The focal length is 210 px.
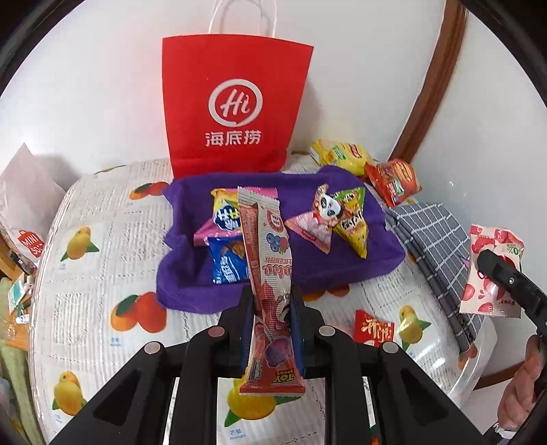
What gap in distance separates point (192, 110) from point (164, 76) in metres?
0.074

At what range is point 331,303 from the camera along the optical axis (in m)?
0.259

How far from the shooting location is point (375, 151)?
0.594m

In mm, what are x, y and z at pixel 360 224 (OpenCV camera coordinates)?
(138, -21, 297)

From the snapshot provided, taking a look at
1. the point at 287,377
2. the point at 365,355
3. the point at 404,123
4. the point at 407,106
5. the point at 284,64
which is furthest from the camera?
the point at 404,123

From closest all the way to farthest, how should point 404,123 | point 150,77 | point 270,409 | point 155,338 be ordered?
point 270,409 < point 155,338 < point 150,77 < point 404,123

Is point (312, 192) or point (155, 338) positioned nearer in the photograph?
point (155, 338)

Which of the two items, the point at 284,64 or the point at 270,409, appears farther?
the point at 284,64

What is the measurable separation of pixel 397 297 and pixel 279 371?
0.268 meters

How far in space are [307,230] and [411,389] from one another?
10.65 inches

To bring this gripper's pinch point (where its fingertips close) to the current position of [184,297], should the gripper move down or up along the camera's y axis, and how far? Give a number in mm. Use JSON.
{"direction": "down", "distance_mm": 29}

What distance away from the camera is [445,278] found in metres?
0.273

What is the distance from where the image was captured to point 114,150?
0.348 m

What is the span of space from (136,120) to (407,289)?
60.4 centimetres

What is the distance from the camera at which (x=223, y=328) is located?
3.16 inches

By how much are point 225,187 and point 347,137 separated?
15.80 inches

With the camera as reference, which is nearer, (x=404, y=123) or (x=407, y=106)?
(x=407, y=106)

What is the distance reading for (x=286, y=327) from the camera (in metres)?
0.104

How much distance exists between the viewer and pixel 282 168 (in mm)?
445

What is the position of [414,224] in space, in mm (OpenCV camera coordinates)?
(293, -28, 354)

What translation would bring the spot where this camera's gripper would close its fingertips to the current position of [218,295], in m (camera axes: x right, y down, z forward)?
(-0.053, 0.026, 0.081)

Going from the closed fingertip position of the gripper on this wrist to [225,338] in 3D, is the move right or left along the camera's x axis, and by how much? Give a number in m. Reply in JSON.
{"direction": "left", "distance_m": 0.017}

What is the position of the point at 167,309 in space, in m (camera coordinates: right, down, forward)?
(-0.122, 0.085, 0.218)

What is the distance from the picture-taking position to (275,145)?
361 mm

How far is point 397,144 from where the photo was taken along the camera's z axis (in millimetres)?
581

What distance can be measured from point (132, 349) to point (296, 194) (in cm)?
35.5

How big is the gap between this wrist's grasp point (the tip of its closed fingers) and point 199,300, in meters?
0.112
